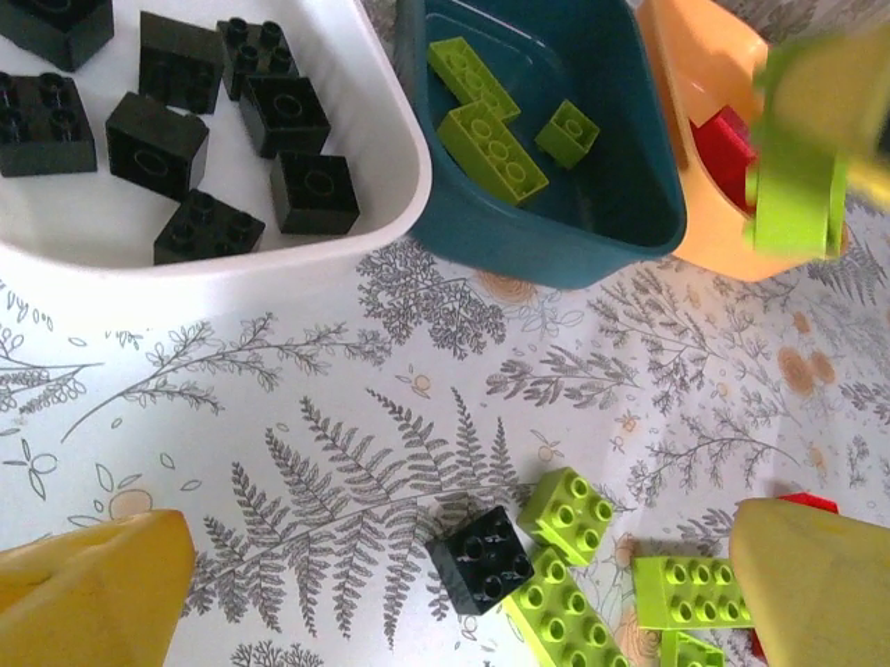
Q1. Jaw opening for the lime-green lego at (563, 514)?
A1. In reality, the lime-green lego at (563, 514) is 0.035 meters wide.

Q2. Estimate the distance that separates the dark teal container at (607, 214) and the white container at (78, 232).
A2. The 3D distance between the dark teal container at (607, 214) and the white container at (78, 232) comes to 0.282 meters.

